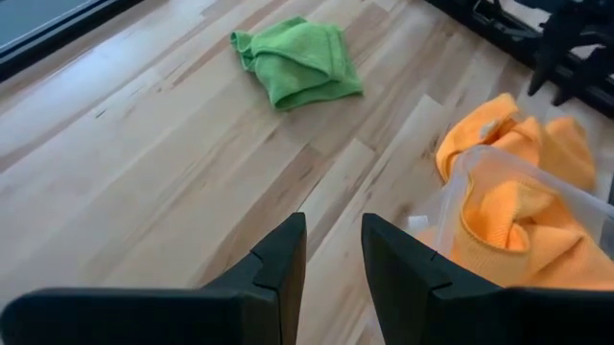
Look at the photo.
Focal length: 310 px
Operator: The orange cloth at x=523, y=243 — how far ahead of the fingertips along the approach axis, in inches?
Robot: 3.3
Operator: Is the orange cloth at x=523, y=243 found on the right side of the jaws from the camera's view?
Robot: yep
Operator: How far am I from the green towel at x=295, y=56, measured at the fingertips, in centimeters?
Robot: 32.6
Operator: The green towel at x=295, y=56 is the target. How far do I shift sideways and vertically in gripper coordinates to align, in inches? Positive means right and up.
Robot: (-1.1, 2.5)
